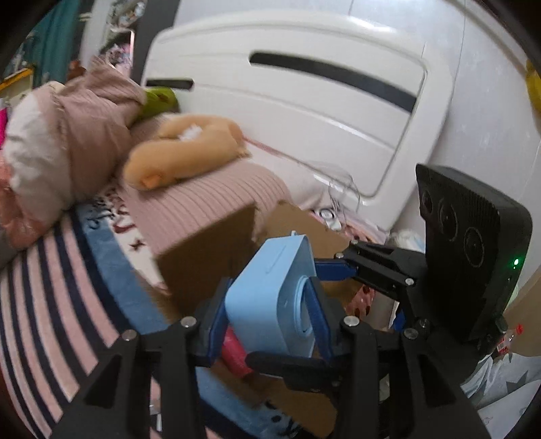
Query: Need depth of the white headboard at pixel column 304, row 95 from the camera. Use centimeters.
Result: 49.2cm
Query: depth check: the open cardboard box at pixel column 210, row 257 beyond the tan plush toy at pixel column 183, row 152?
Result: no
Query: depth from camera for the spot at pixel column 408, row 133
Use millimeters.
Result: 391mm
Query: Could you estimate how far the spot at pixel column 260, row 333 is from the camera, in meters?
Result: 0.084m
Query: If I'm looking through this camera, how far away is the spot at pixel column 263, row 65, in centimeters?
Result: 50.8cm
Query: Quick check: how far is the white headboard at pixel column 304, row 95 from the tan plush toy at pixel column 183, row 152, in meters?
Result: 0.369m
